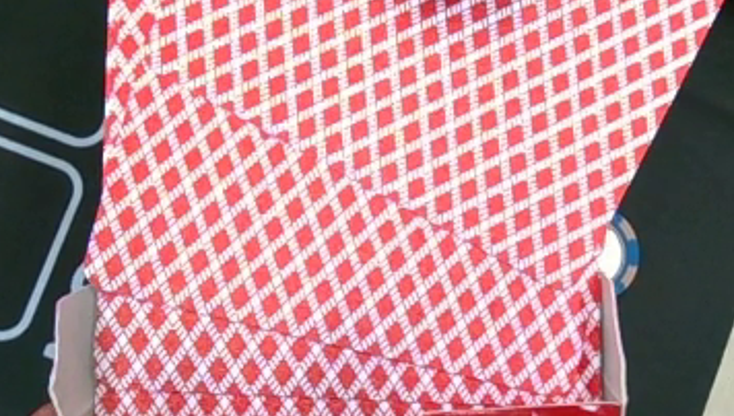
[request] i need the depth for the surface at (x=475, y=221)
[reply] 10.9 centimetres
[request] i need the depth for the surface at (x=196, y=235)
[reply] 10.8 centimetres
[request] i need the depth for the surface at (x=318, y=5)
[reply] 11.5 centimetres
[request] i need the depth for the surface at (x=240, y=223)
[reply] 10.8 centimetres
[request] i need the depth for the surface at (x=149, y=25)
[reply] 11.3 centimetres
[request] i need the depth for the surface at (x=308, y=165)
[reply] 11.0 centimetres
